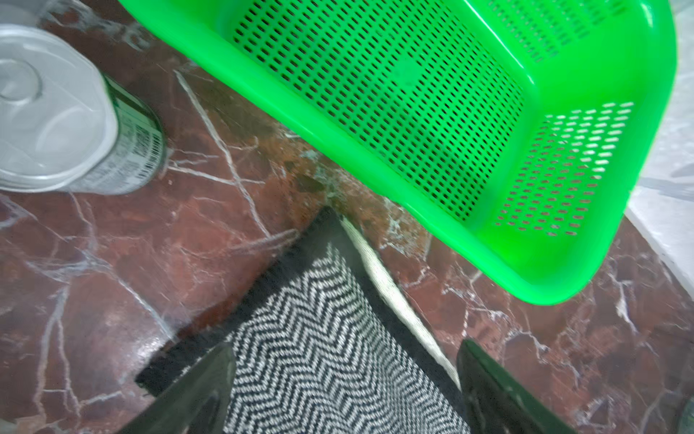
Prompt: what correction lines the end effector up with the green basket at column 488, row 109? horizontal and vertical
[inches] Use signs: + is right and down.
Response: [+6.1, -2.6]

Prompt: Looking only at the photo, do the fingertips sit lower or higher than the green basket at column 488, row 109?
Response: Lower.

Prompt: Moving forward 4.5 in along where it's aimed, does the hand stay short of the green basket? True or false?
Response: True.

